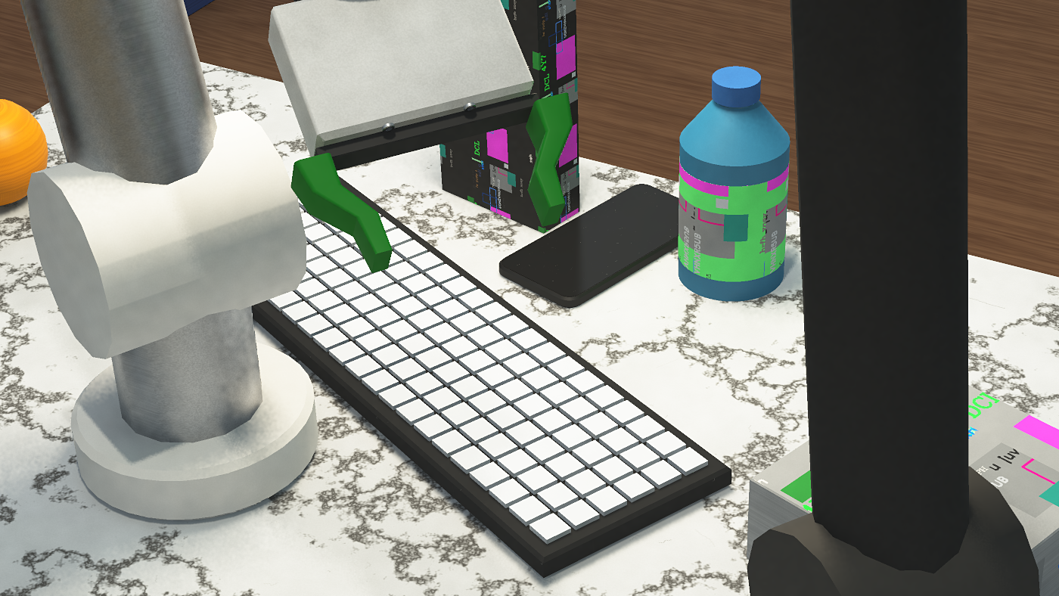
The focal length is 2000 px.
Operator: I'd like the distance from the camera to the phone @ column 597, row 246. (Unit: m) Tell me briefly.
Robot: The depth is 1.32 m.
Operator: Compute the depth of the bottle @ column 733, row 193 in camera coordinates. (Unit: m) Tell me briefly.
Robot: Maybe 1.23 m.
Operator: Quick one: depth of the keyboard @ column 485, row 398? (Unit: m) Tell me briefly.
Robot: Close to 1.17 m.
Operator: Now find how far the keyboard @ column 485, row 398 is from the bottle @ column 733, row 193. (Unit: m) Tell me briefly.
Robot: Estimated: 0.21 m.
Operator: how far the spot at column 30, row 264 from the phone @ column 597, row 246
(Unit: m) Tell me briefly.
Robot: roughly 0.38 m
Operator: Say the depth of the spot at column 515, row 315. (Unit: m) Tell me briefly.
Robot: 1.24 m from the camera.
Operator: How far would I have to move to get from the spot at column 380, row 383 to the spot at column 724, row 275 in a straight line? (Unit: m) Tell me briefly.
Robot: About 0.24 m apart.
